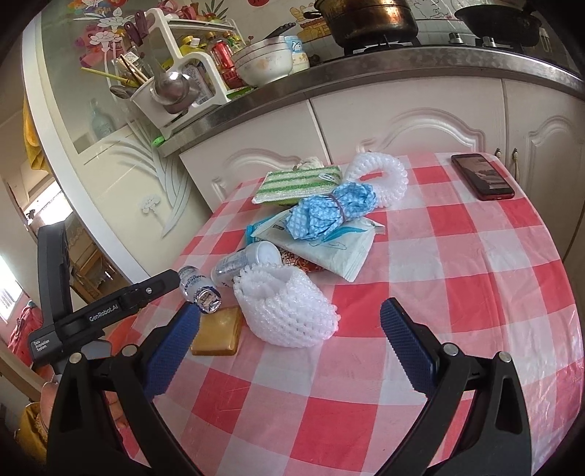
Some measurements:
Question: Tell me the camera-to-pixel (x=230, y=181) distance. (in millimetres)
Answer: Around 578 mm.

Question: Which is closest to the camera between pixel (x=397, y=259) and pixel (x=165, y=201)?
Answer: Pixel (x=397, y=259).

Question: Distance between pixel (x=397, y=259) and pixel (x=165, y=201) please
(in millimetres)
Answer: Around 661 mm.

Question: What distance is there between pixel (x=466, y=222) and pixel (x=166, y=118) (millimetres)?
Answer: Around 630 mm.

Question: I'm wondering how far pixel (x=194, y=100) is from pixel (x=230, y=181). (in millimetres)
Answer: Around 243 mm.

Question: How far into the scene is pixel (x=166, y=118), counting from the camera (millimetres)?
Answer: Around 436 mm.

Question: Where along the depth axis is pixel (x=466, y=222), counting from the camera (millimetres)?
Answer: Around 204 mm.

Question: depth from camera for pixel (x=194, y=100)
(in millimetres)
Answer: Around 425 mm.

